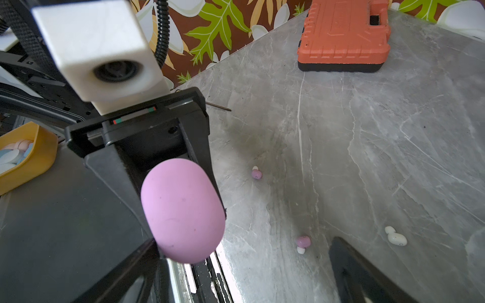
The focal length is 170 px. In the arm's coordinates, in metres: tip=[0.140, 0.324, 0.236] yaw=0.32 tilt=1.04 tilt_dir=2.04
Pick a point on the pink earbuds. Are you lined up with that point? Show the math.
Pink earbuds: pixel (303, 241)
Spot straight below the gripper: (272, 257)
Error right in the image ≈ 0.052 m
Error up in the image ≈ 0.021 m
Image right, in the arm's axes = (cos(yaw), sin(yaw)) = (cos(0.32), sin(0.32)) = (0.949, 0.315)
Image up, in the arm's axes = (-sin(yaw), cos(yaw)) = (-0.315, 0.949)
Move = error right · image right + error up · image up = 0.052 · (0.949, 0.315) + 0.021 · (-0.315, 0.949) = (0.043, 0.036) m
Goal = tip + move = (0.140, 0.324) + (0.043, 0.036) = (0.183, 0.360) m
Distance to move = √(0.043² + 0.036²) = 0.056 m
Lined up (within 0.02 m)? 0.056 ≥ 0.02, so no
